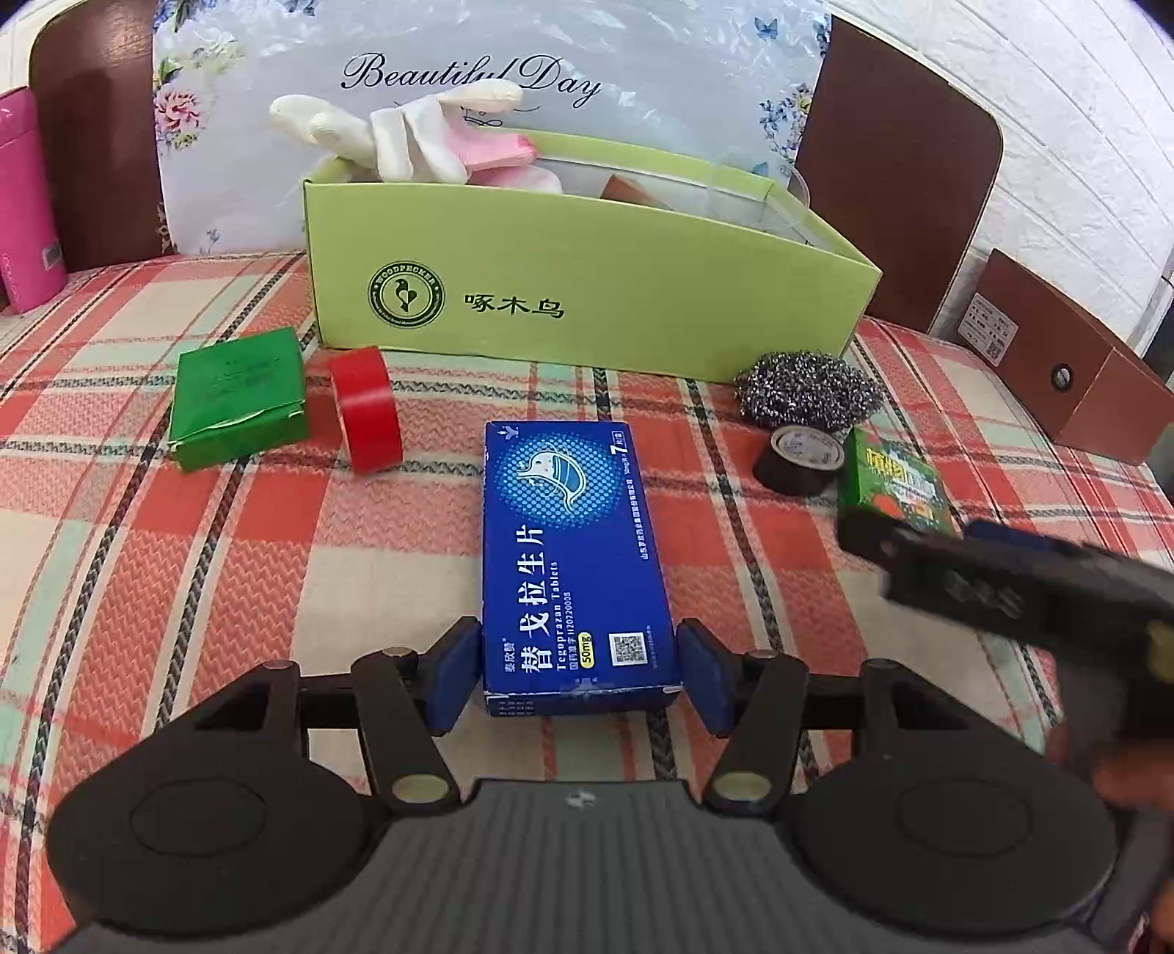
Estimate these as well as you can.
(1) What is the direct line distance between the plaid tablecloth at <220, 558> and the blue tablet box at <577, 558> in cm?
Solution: 12.7 cm
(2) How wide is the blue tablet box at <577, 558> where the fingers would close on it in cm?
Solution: 5.3 cm
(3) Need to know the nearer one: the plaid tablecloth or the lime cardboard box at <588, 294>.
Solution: the plaid tablecloth
